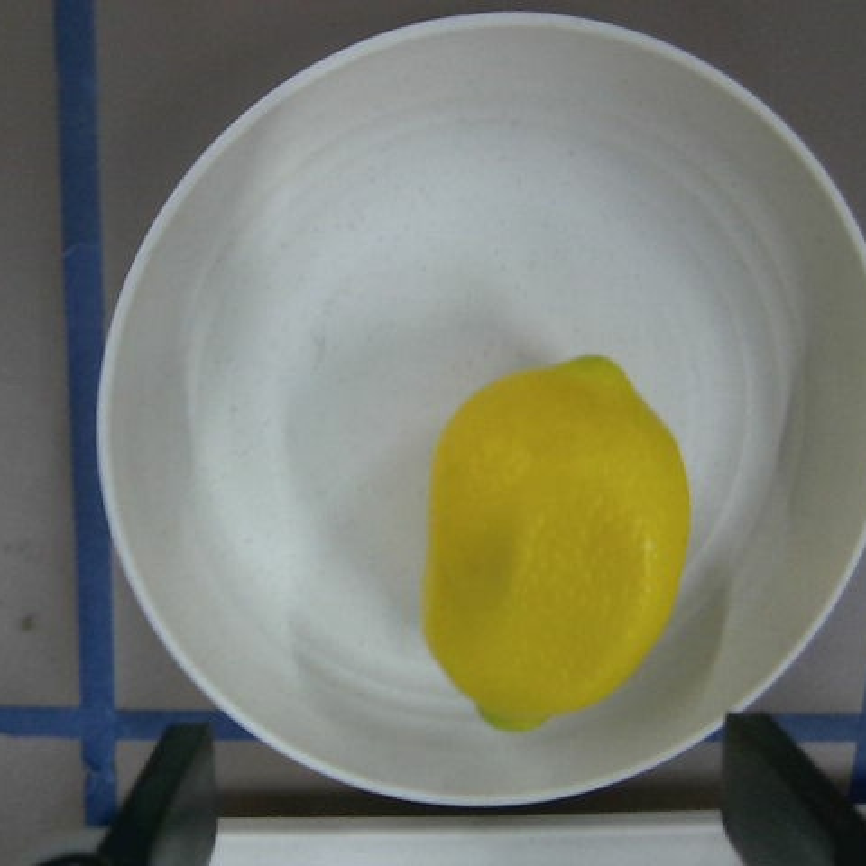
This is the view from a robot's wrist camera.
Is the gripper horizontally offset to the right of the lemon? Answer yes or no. No.
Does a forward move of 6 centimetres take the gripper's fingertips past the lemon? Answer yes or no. Yes.
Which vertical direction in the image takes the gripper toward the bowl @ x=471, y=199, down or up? up
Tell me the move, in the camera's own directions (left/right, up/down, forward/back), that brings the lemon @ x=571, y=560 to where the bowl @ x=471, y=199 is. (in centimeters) 2.4 left, 9.1 up, 1.0 forward
